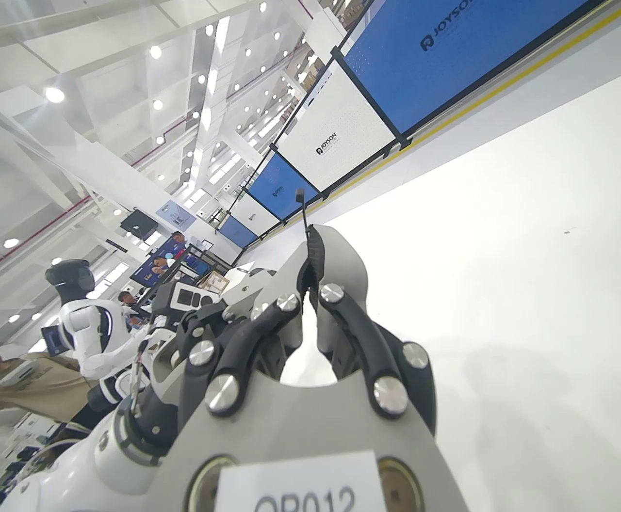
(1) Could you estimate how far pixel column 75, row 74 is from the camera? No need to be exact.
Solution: Roughly 404 centimetres.
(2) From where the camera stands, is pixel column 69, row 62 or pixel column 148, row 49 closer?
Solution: The nearer one is pixel column 69, row 62.
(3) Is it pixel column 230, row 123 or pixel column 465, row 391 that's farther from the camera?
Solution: Pixel column 230, row 123, by depth.
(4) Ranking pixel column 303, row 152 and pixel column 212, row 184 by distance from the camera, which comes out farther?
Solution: Pixel column 212, row 184 sits farther back.
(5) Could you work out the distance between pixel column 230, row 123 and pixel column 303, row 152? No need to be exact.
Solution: Looks like 520 centimetres.
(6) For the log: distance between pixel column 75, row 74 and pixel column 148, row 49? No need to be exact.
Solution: The distance is about 173 centimetres.
